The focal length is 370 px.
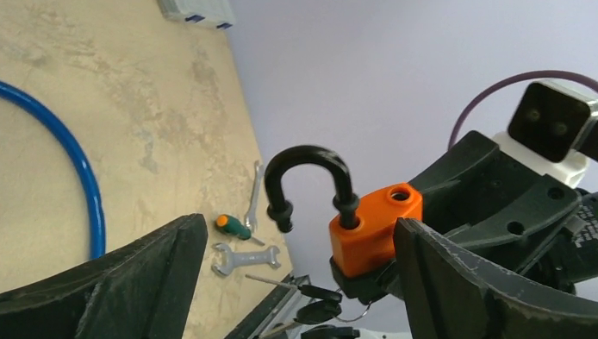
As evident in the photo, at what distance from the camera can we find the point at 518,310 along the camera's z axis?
6.0cm

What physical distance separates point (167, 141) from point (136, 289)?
1.452 ft

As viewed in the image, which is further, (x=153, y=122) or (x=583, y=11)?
(x=583, y=11)

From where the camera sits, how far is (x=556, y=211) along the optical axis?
7.31 inches

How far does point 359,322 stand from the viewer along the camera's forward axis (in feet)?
2.654

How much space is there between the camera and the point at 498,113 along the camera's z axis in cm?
69.0

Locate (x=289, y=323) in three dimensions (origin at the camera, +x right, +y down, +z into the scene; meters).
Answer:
(-0.015, 0.261, 0.637)

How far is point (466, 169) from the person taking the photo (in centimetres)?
21.4

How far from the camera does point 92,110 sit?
40.3 cm

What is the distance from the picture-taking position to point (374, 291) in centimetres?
16.2

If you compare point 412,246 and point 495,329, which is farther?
point 412,246

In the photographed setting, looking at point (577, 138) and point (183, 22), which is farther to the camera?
point (183, 22)

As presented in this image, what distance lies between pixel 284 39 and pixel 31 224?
635 mm

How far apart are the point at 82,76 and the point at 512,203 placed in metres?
0.420

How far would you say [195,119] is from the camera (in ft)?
1.951

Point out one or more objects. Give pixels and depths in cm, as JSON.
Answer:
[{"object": "wrench", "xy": [245, 258], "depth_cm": 60.5}, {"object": "orange-handled screwdriver", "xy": [232, 227], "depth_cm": 56.1}]

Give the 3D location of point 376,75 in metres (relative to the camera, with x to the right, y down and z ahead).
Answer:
(0.161, -0.195, 0.761)

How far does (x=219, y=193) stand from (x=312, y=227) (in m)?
0.289
